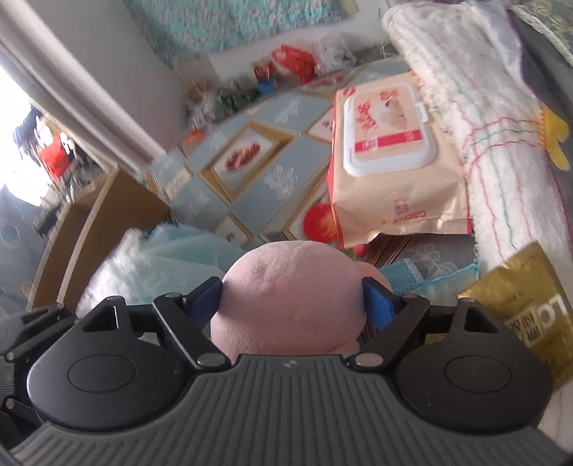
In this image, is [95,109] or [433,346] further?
[95,109]

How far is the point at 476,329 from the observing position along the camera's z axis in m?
0.07

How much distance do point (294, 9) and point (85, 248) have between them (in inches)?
61.73

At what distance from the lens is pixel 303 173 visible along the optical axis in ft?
1.03

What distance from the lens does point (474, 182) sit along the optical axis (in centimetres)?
15.0

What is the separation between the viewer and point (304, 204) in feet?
0.94

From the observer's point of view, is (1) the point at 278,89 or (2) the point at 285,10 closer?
(2) the point at 285,10

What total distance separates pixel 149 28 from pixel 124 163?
99.8cm

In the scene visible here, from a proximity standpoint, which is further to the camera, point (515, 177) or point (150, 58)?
point (150, 58)

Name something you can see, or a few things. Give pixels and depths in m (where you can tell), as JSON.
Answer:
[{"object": "gold packet", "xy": [526, 308]}, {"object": "pink plush toy", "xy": [290, 301], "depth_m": 0.112}]

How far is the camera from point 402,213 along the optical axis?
0.19m

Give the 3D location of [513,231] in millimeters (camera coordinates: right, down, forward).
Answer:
(133, 5, 118)

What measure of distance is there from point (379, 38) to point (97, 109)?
177.8 cm

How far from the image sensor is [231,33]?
1360mm

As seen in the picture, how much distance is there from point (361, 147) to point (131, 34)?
201.3 cm

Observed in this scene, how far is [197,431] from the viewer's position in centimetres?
3.5

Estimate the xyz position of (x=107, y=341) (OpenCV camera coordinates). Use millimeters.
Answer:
(-50, 32, 55)

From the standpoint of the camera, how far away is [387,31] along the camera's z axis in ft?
0.94
